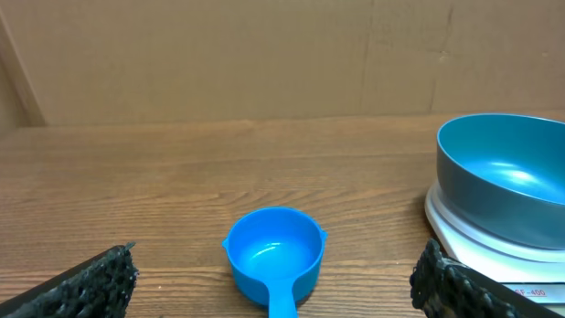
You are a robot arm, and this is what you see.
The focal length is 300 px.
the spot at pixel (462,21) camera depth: 528 mm
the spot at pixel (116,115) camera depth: 606 mm
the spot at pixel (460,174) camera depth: 260 mm
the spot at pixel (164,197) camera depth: 397 mm
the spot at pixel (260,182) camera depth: 422 mm
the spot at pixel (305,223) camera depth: 288 mm
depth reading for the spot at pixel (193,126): 595 mm
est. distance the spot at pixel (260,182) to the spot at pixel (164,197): 131 mm
